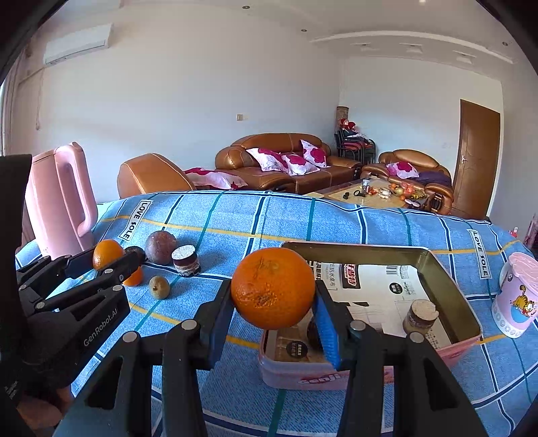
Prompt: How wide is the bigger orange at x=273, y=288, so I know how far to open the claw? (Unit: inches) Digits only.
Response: 1.7

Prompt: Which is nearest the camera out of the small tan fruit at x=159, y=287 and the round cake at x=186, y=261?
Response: small tan fruit

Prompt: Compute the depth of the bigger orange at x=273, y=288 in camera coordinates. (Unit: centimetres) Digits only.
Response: 9.4

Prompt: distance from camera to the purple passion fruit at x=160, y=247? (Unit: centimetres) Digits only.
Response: 25.2

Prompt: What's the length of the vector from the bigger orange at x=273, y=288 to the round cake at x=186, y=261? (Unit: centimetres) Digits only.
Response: 18.1

